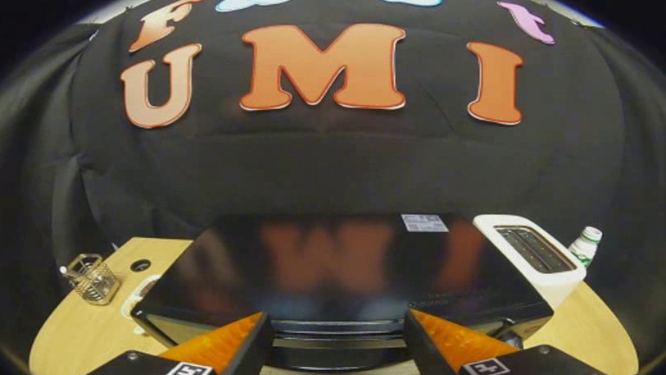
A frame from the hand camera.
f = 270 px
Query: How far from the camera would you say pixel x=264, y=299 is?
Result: Approx. 0.176 meters
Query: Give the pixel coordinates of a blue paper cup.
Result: Not found
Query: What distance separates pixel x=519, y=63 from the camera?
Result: Approx. 0.501 meters
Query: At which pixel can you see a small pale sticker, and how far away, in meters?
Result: x=423, y=223, 0.309 meters
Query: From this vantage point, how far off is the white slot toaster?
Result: Approx. 0.282 meters
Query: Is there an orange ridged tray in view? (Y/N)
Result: N
